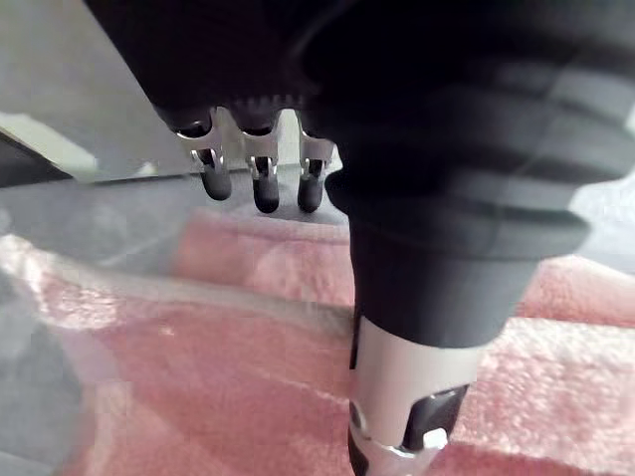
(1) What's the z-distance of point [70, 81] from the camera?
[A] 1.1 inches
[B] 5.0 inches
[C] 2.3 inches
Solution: B
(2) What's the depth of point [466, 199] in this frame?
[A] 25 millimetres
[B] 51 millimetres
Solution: B
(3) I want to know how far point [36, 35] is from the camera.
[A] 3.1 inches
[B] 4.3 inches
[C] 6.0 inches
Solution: B
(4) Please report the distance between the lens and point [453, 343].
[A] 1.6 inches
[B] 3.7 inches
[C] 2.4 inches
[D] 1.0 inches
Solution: C
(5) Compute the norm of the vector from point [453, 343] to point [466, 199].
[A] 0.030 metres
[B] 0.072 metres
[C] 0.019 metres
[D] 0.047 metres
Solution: A
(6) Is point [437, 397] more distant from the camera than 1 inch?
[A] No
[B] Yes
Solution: B
